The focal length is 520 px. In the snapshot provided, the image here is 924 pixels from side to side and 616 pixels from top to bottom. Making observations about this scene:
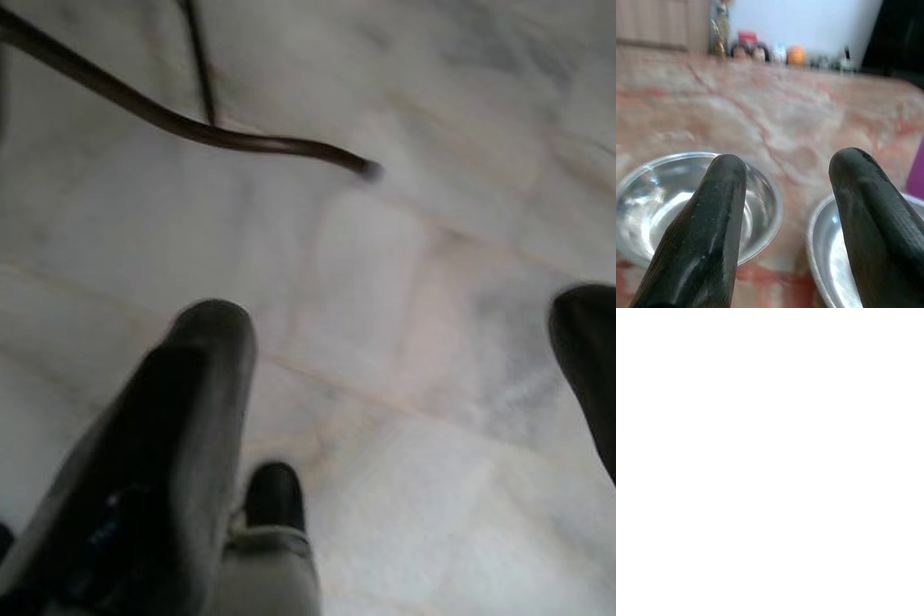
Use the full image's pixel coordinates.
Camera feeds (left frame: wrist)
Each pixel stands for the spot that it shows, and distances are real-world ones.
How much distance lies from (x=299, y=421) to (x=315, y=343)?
10.0cm

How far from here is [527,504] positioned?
2.124ft

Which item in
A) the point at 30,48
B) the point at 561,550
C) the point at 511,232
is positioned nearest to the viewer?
the point at 30,48

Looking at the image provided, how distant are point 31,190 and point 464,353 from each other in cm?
66.6

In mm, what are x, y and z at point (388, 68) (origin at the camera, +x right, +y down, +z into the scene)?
(127, -377, 806)

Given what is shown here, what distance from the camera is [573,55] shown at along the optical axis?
795 millimetres

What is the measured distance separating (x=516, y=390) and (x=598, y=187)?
0.361 metres

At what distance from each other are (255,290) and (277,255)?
5.5 centimetres

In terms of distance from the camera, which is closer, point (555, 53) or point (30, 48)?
point (30, 48)

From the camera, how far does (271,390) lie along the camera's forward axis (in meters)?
0.660

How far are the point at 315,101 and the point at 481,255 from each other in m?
0.344

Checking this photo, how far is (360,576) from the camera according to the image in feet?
2.067

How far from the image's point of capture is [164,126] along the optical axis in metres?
0.533

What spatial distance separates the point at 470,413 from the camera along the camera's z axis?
664mm

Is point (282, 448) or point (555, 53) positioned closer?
point (282, 448)

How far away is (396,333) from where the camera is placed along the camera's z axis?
67.7 cm

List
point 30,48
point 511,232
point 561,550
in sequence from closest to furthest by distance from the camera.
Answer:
1. point 30,48
2. point 561,550
3. point 511,232

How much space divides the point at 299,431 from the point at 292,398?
42 millimetres

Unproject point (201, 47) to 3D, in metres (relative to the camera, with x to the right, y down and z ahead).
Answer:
(-0.133, -0.327, 0.653)

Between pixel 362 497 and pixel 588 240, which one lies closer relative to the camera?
pixel 362 497

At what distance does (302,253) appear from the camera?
2.273 feet

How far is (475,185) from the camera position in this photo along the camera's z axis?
75.9 cm

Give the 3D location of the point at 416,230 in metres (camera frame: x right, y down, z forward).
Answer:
(0.152, -0.108, 0.717)
